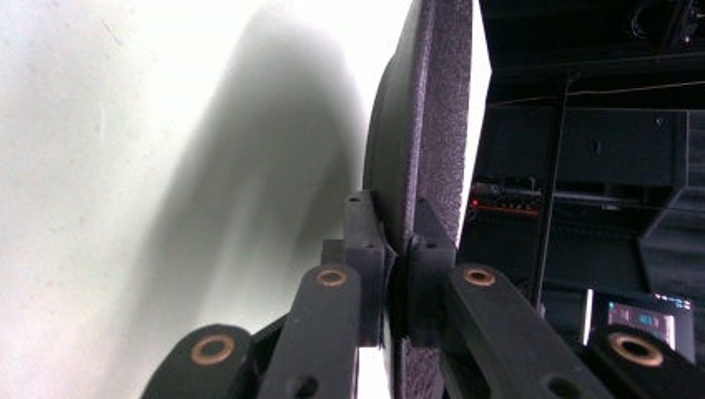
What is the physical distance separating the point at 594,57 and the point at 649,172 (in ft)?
1.663

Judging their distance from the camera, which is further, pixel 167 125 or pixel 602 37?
pixel 602 37

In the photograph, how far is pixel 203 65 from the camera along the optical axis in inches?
5.89

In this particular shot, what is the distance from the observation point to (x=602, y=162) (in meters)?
1.428

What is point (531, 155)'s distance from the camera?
4.958ft

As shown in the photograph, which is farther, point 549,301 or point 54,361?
point 549,301

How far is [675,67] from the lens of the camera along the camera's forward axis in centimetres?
113.1

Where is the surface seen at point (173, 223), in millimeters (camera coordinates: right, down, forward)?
(-72, 10, 147)

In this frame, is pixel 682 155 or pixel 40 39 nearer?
pixel 40 39

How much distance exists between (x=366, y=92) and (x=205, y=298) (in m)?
0.179

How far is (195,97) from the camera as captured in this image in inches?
5.82

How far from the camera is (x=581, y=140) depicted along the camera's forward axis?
145.4 cm

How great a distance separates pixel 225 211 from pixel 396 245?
106 mm

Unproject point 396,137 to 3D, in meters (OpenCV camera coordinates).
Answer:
(0.011, -0.016, 0.093)

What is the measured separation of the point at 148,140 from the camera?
134 millimetres

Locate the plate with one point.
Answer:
(424, 125)

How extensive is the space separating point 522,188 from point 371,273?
6.334 ft

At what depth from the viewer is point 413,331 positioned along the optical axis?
0.265 ft
